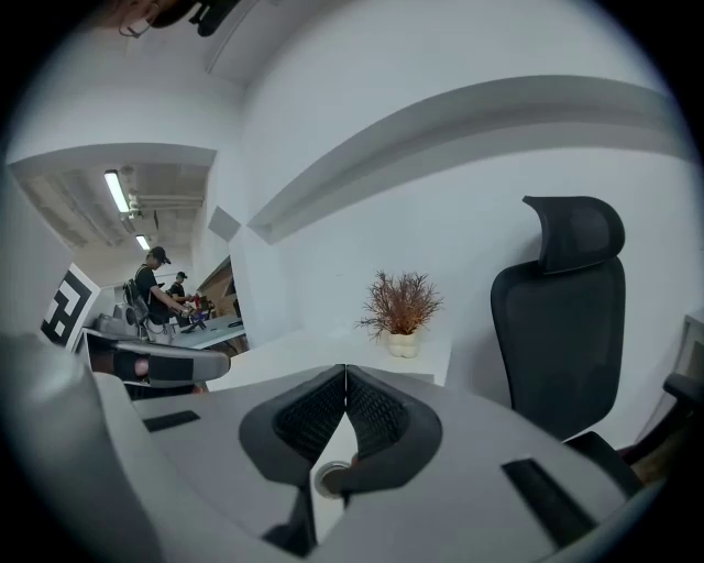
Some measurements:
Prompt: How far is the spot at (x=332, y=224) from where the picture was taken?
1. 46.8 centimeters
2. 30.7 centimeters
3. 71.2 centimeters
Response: 3

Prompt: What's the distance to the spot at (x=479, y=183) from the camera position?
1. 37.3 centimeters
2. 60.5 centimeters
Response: 1

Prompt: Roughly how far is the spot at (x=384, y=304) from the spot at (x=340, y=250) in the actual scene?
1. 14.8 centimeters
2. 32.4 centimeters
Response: 2

